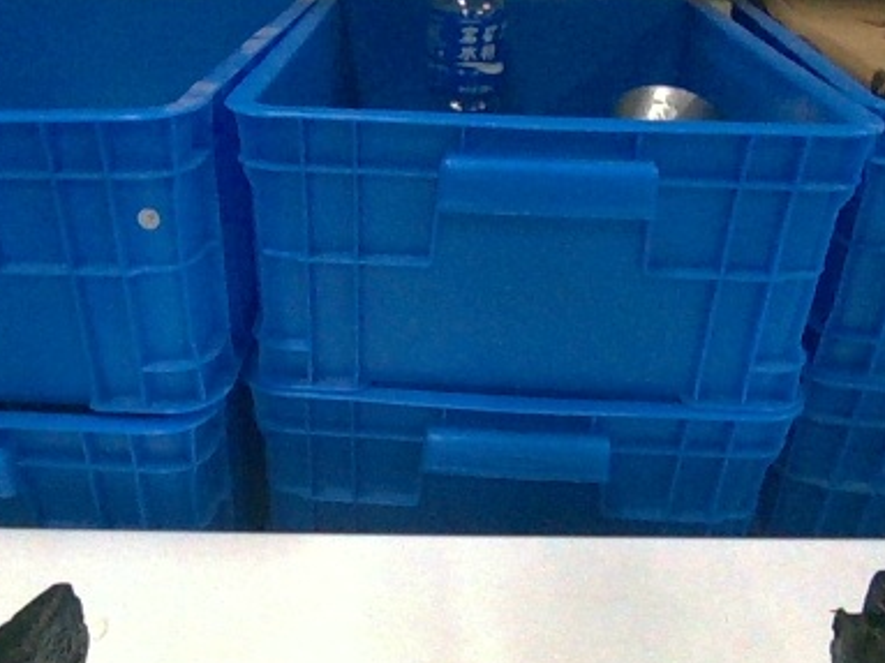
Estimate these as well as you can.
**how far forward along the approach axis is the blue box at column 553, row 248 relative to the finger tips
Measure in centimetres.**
36 cm.

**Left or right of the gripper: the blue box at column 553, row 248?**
Right.

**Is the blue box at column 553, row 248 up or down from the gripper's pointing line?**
Down.

